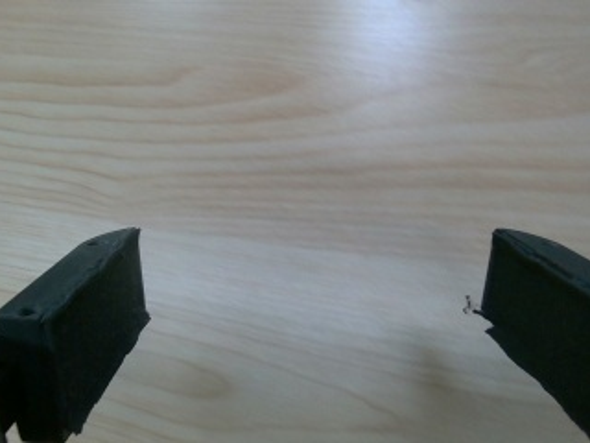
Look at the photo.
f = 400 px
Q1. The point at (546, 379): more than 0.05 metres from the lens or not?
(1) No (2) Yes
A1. (2) Yes

